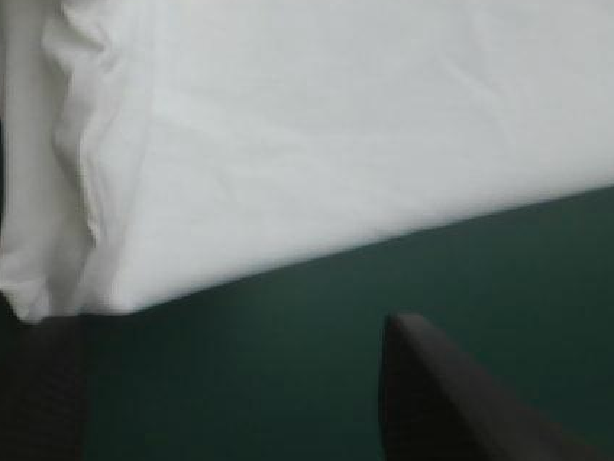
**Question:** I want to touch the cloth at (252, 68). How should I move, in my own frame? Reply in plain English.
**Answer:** 5 mm to the right, 29 mm up and 99 mm forward to reach the cloth.

